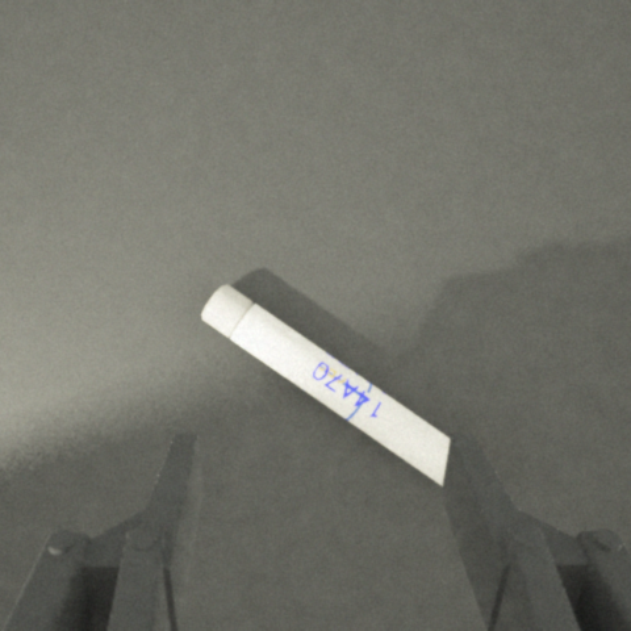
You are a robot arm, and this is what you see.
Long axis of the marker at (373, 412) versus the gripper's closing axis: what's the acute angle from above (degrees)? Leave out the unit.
34

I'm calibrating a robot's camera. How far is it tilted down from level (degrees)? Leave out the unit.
88

